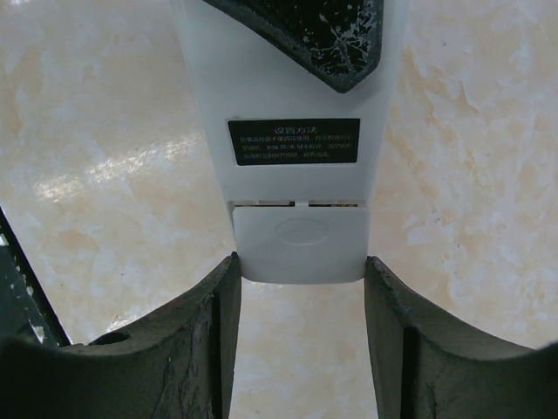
In camera coordinates, pixel <434, 327> has a depth of 8 centimetres.
Pixel <216, 388> sits 10 centimetres from the camera.
Seen from the camera, pixel <118, 126> lies at a depth of 24 centimetres.
Of the pair pixel <231, 112> and pixel <337, 197>, the one farther out is pixel <337, 197>.
Along the camera's viewing axis, pixel <538, 230> is 28 centimetres out.
Pixel <491, 320> has a depth from the camera of 29 centimetres.
